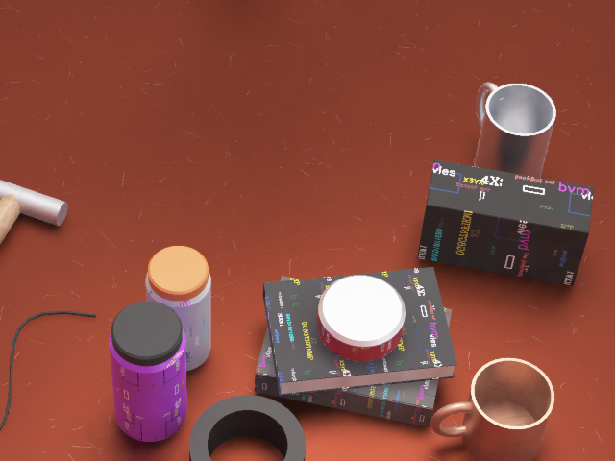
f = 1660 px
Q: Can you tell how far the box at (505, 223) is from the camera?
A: 1.70 meters
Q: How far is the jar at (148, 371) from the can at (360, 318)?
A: 0.22 meters
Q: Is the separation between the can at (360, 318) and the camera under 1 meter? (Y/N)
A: N
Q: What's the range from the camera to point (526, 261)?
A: 1.74 meters
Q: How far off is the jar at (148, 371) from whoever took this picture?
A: 1.51 meters
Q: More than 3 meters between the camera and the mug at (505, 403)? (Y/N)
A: N
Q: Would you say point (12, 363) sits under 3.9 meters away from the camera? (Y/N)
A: Y
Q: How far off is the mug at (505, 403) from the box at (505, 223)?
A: 0.18 meters
